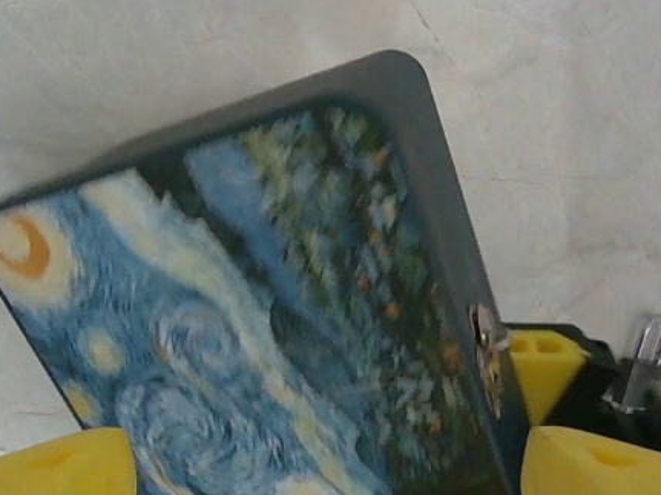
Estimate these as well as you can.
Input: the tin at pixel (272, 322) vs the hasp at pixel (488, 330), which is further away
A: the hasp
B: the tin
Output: A: the hasp
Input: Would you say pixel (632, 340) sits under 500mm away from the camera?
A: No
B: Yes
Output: B: Yes
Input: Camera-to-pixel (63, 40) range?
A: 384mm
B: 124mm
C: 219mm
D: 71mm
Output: C: 219mm
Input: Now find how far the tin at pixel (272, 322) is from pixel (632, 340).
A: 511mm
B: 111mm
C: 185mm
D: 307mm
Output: D: 307mm
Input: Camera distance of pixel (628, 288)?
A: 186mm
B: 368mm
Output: B: 368mm
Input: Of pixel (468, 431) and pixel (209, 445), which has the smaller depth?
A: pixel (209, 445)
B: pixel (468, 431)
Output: B: pixel (468, 431)
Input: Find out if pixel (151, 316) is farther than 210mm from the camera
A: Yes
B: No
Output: B: No
